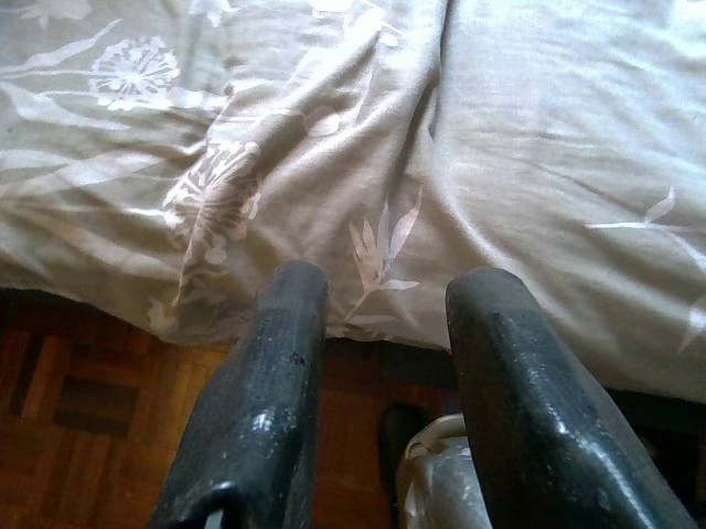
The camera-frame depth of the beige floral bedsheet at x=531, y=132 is 0.261 meters.
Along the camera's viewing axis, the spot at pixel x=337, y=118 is 0.265 meters out.
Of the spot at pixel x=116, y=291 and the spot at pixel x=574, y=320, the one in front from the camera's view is the spot at pixel x=574, y=320.
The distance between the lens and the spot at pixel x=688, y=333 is 0.253 meters.
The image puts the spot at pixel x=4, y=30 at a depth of 0.304 meters.
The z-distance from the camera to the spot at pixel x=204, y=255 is 0.272 meters.
